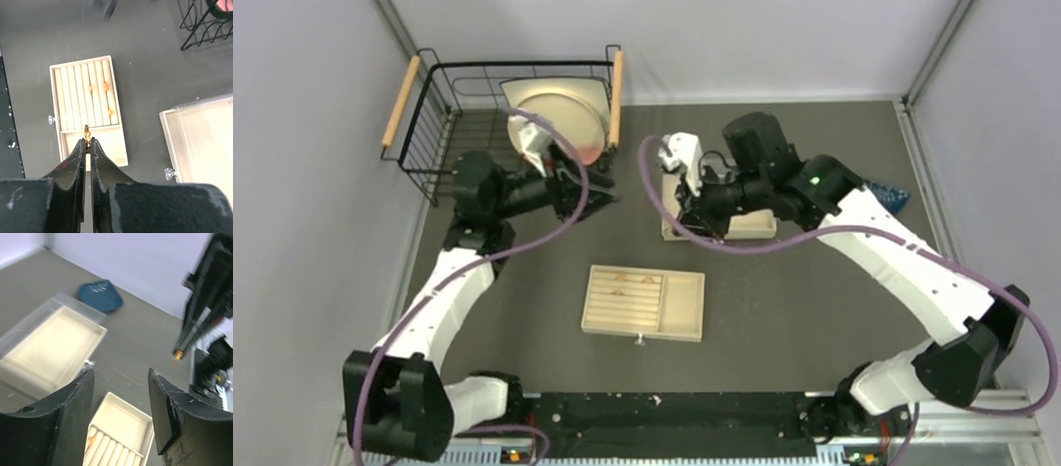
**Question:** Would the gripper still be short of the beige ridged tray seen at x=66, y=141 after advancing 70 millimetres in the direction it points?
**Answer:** yes

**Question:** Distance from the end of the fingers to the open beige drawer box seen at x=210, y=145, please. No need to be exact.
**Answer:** Looks like 296 millimetres.

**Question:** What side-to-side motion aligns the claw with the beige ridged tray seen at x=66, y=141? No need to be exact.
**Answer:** 56 millimetres left, roughly.

